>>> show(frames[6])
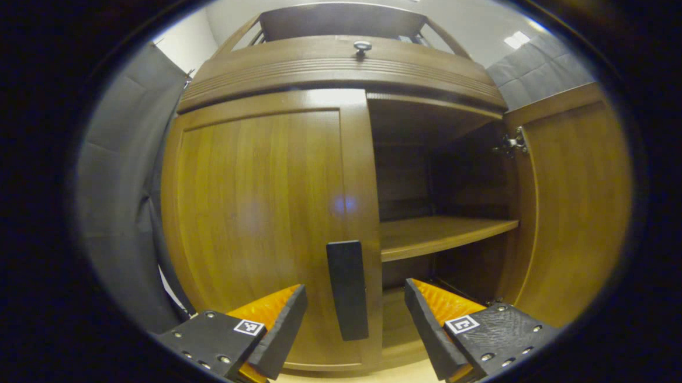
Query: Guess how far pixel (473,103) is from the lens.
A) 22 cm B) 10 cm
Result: A) 22 cm
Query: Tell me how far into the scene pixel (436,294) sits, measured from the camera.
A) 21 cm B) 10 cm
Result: B) 10 cm
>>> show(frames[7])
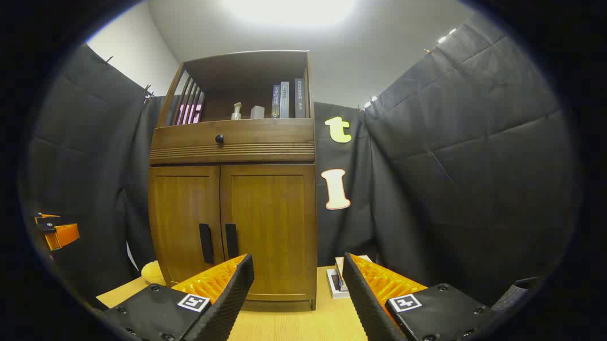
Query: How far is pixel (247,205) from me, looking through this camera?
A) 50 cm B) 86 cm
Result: A) 50 cm
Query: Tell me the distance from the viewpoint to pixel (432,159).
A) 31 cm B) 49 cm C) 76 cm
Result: C) 76 cm
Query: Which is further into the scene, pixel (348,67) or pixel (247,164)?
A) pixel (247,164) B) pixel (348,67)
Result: B) pixel (348,67)
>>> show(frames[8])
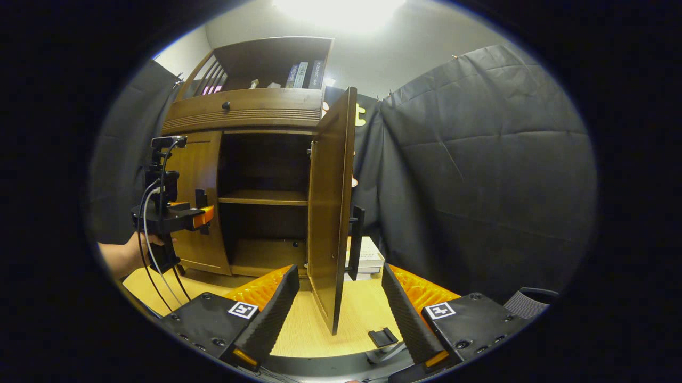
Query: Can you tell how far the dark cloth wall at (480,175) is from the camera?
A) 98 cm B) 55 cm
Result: B) 55 cm
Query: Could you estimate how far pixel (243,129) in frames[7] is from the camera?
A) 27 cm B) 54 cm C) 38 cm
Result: B) 54 cm
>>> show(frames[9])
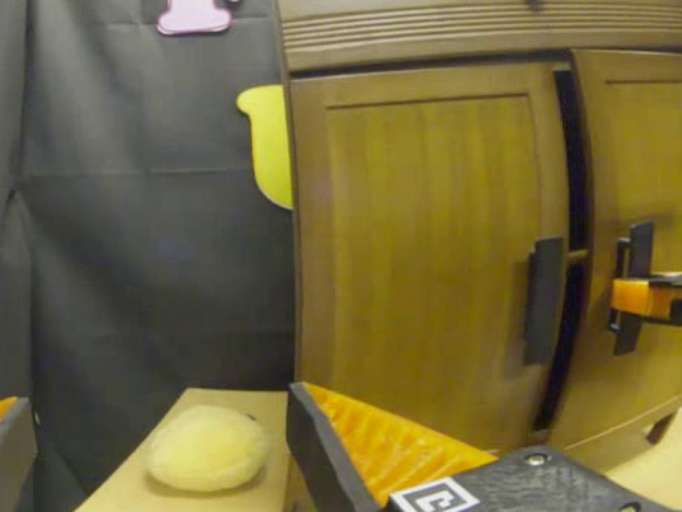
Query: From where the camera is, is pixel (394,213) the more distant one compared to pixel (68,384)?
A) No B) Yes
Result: A) No
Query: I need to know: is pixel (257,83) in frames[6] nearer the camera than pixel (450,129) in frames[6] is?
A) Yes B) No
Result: A) Yes
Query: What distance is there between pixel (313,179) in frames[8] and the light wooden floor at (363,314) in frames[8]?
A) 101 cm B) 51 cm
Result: B) 51 cm
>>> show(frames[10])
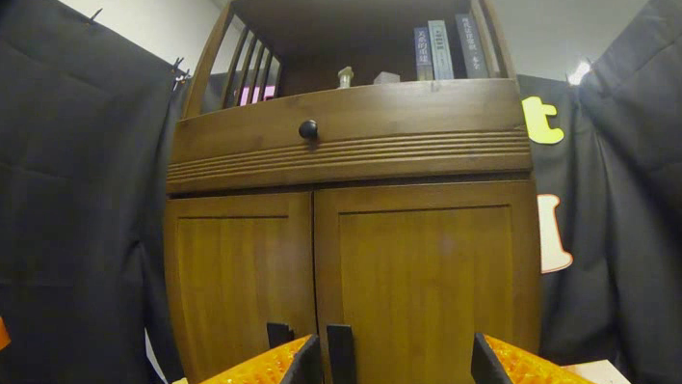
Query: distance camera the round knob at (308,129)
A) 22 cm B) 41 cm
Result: B) 41 cm
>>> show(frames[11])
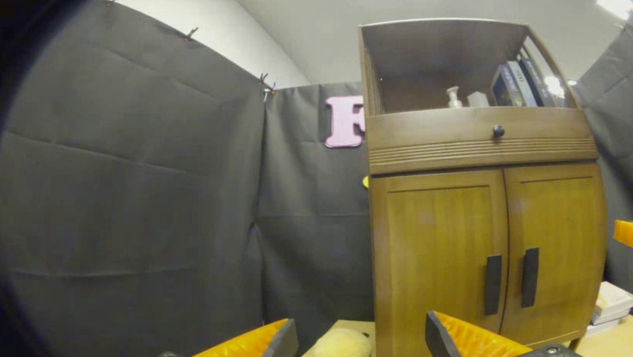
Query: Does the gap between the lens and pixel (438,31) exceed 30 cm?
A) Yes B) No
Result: A) Yes
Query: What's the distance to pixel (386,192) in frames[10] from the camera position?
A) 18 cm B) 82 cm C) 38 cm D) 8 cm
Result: C) 38 cm
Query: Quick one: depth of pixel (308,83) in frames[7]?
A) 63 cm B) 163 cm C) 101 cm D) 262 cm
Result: A) 63 cm
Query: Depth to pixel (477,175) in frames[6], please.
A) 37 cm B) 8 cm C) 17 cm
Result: A) 37 cm
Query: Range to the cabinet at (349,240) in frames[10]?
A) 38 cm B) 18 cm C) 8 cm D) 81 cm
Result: A) 38 cm
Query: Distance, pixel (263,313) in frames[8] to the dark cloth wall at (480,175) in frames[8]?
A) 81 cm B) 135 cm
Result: A) 81 cm
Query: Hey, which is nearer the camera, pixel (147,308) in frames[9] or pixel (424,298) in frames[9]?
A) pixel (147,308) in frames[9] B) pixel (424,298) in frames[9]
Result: B) pixel (424,298) in frames[9]
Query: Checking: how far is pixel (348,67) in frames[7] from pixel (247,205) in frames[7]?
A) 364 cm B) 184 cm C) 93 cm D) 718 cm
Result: B) 184 cm
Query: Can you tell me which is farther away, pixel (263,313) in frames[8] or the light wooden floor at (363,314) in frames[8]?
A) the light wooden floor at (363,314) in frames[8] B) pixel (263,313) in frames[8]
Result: A) the light wooden floor at (363,314) in frames[8]
